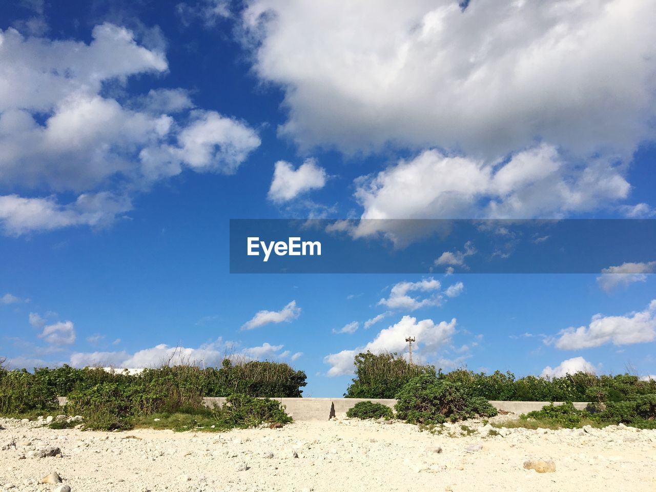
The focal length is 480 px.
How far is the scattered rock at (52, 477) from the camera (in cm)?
547.7
